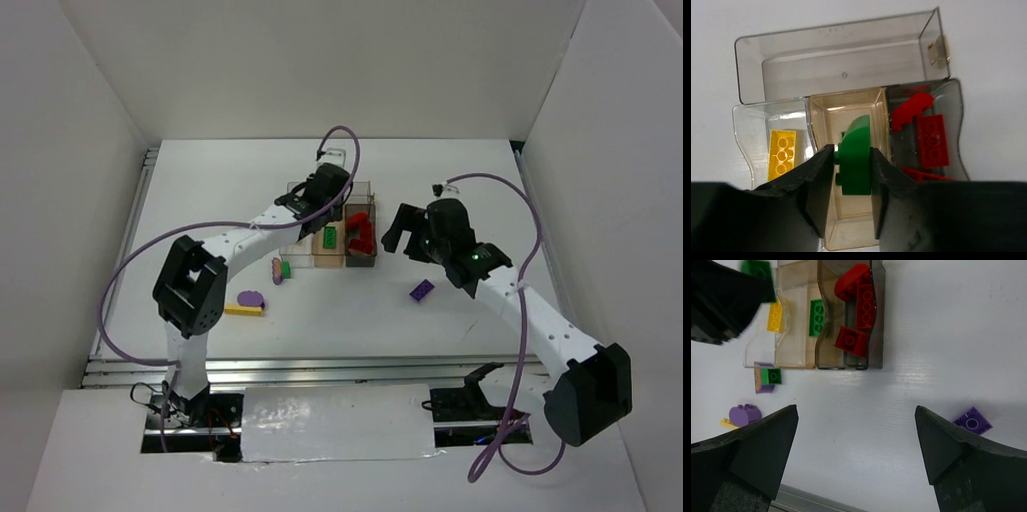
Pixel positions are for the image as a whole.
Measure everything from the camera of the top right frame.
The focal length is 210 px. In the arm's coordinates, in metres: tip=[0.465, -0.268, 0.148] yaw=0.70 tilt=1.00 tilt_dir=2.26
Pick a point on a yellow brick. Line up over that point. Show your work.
Yellow brick: pixel (781, 152)
Where the gripper would land: (850, 151)
Error right in the image ~ -0.086 m
Error up in the image ~ -0.004 m
Image right, in the arm's axes = (cos(yaw), sin(yaw)) = (cos(0.70), sin(0.70)) = (0.765, 0.644)
Image up, in the arm's axes = (-sin(yaw), cos(yaw)) = (-0.644, 0.765)
Move = error right * image right + error up * image up = -0.086 * (0.765, 0.644) + (-0.004) * (-0.644, 0.765) = (-0.063, -0.058) m
New position = tip + move = (0.465, -0.268) + (-0.063, -0.058) = (0.402, -0.326) m
Length of the move = sqrt((-0.063)**2 + (-0.058)**2) = 0.086 m
Lined up before the move (within 0.02 m)? 0.086 >= 0.02, so no
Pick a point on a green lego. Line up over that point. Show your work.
Green lego: pixel (856, 150)
Where the gripper would land: (850, 151)
Error right in the image ~ 0.004 m
Error up in the image ~ 0.000 m
Image right, in the arm's axes = (cos(yaw), sin(yaw)) = (cos(0.70), sin(0.70)) = (0.765, 0.644)
Image up, in the arm's axes = (-sin(yaw), cos(yaw)) = (-0.644, 0.765)
Move = error right * image right + error up * image up = 0.004 * (0.765, 0.644) + 0.000 * (-0.644, 0.765) = (0.003, 0.003) m
New position = tip + move = (0.465, -0.268) + (0.003, 0.003) = (0.468, -0.265) m
Length of the move = sqrt(0.003**2 + 0.003**2) = 0.004 m
Lined up before the move (within 0.02 m)? 0.004 < 0.02, so yes
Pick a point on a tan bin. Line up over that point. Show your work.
Tan bin: pixel (848, 218)
Where the gripper would land: (850, 151)
Error right in the image ~ -0.003 m
Error up in the image ~ -0.088 m
Image right, in the arm's axes = (cos(yaw), sin(yaw)) = (cos(0.70), sin(0.70)) = (0.765, 0.644)
Image up, in the arm's axes = (-sin(yaw), cos(yaw)) = (-0.644, 0.765)
Move = error right * image right + error up * image up = -0.003 * (0.765, 0.644) + (-0.088) * (-0.644, 0.765) = (0.054, -0.069) m
New position = tip + move = (0.465, -0.268) + (0.054, -0.069) = (0.519, -0.337) m
Length of the move = sqrt(0.054**2 + (-0.069)**2) = 0.088 m
Lined up before the move (within 0.02 m)? 0.088 >= 0.02, so no
